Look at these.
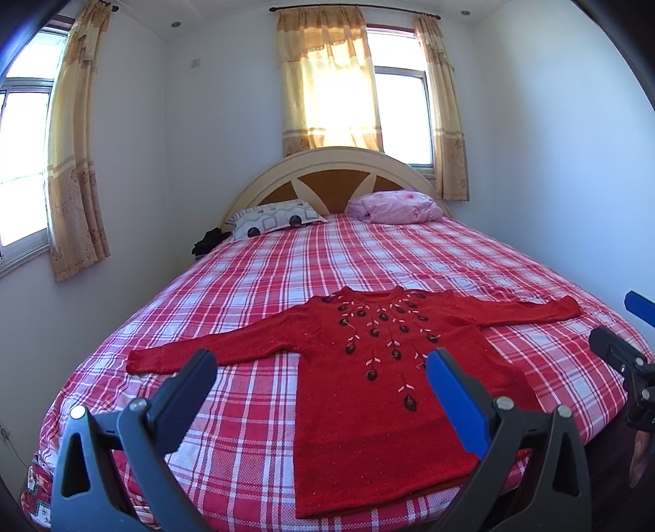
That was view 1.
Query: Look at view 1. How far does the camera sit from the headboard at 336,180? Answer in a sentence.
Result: That's 73 inches.
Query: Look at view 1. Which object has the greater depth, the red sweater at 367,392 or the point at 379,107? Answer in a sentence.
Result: I think the point at 379,107.
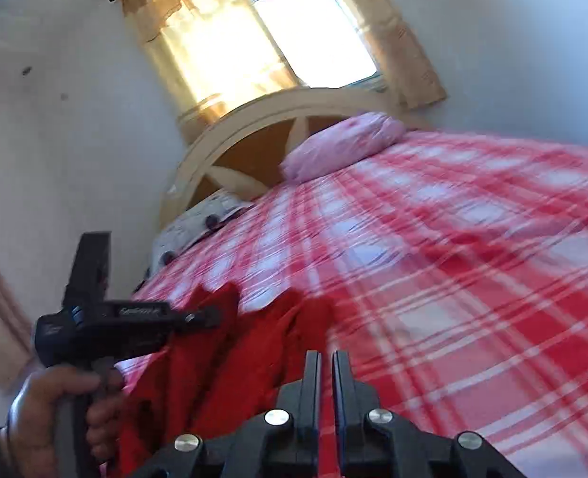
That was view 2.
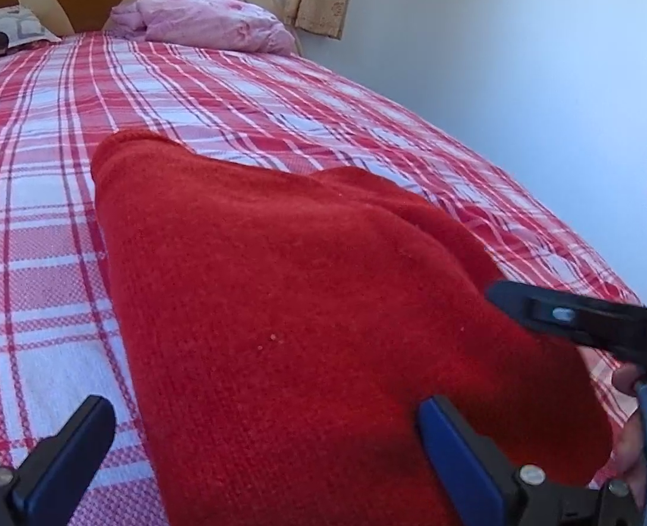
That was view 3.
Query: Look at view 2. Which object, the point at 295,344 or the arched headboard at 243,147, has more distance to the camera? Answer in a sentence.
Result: My answer is the arched headboard at 243,147.
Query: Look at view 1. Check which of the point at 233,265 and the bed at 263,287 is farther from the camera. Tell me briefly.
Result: The point at 233,265, by depth.
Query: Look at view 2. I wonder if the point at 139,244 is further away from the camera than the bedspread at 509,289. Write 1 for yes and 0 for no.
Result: 1
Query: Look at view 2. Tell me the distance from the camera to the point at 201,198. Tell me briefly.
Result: Depth: 71 inches.
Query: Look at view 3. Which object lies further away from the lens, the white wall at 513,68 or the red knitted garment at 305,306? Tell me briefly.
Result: The white wall, I'd say.
